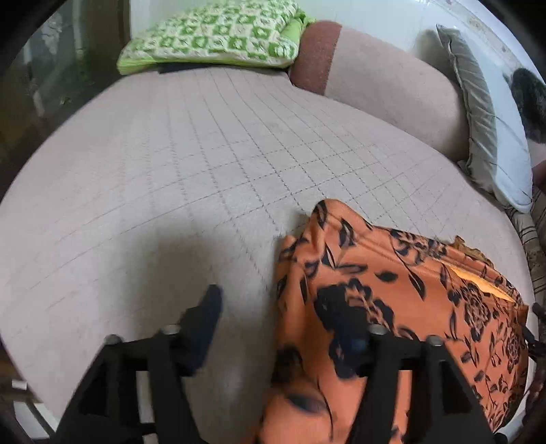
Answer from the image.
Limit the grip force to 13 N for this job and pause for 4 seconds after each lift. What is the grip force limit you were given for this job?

The grip force limit is 13 N.

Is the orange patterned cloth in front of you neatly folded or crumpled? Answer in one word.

Crumpled

Would you say the surface at (x=421, y=311) lies more than 0.3 m from where the camera is?

No

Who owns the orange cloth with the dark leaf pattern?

I can't tell from the photo who owns that cloth.

the quilted bed cover at pixel (x=191, y=178) or the surface at (x=161, y=309) nearer to camera

surface at (x=161, y=309)

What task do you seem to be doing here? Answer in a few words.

Handling a patterned cloth on a bed

